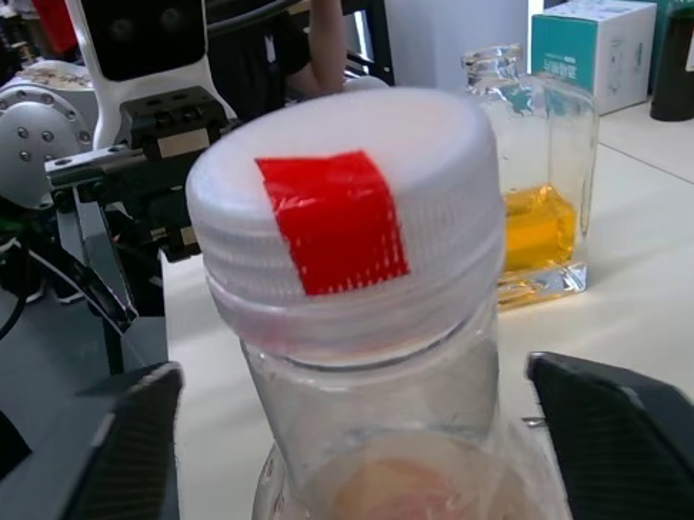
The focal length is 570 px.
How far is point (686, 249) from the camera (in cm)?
35.3
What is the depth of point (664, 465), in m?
0.066
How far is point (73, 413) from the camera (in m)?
0.074
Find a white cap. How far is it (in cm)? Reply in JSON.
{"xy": [450, 205], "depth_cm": 5.8}
